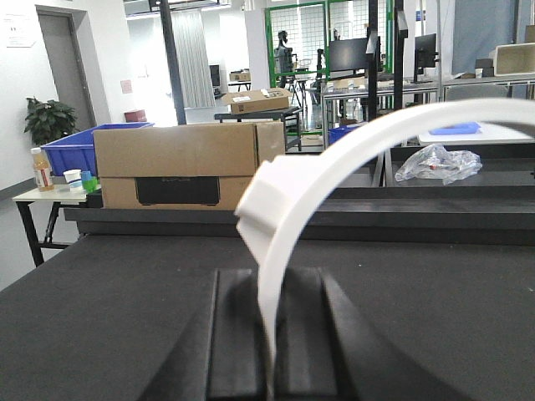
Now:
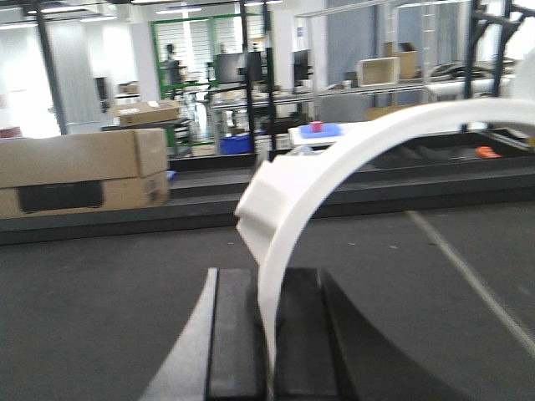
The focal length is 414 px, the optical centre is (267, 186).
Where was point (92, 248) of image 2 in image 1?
[204, 248]
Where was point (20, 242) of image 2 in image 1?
[137, 233]
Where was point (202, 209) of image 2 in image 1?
[322, 216]
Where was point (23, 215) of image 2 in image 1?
[141, 207]
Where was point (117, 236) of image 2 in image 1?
[229, 237]
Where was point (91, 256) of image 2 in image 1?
[203, 257]
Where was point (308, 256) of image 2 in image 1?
[457, 292]
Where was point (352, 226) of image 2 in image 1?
[513, 257]
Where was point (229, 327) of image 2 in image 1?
moved
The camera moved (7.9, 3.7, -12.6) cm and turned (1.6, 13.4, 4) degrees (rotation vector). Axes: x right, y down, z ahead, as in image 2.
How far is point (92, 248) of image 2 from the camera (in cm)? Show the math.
Match in image 1: (204, 248)
Lens distortion: small
Corrected for the turn = (204, 248) rotated by (-1.6, -13.4, -4) degrees = (104, 272)
Parallax in y = 272 - 248 = 24 px
Pixels from centre = 272 - 186 = 86 px
Depth = (focal length * move down - pixels from centre * move ahead) / parallax = (414 * 3.7 - 86 * (-12.6)) / 24 = (1531.8 - (-1083.6)) / 24 = 2615.4 / 24 = 109.0 cm
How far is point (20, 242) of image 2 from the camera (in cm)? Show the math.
Match in image 1: (137, 233)
Lens distortion: small
Corrected for the turn = (137, 233) rotated by (-1.6, -13.4, -4) degrees = (24, 264)
Parallax in y = 264 - 242 = 22 px
Pixels from centre = 264 - 186 = 78 px
Depth = (focal length * move down - pixels from centre * move ahead) / parallax = (414 * 3.7 - 78 * (-12.6)) / 22 = (1531.8 - (-982.8)) / 22 = 2514.6 / 22 = 114.3 cm
